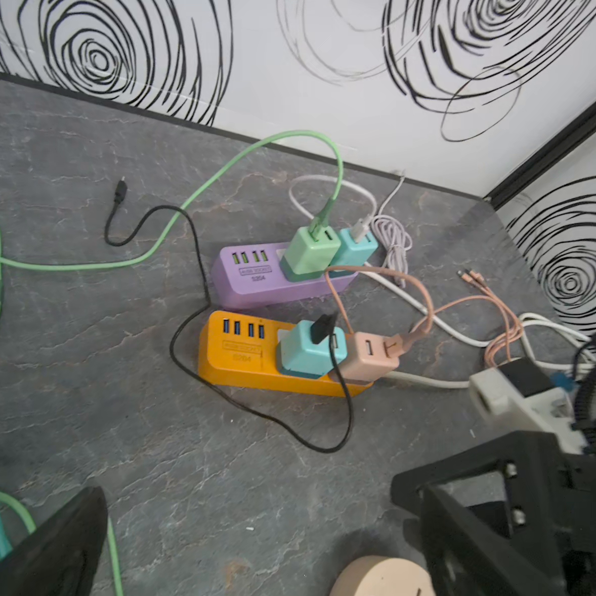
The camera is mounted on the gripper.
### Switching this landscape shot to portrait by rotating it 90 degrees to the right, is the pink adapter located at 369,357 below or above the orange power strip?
below

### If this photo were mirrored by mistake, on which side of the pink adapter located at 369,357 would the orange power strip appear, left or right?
right

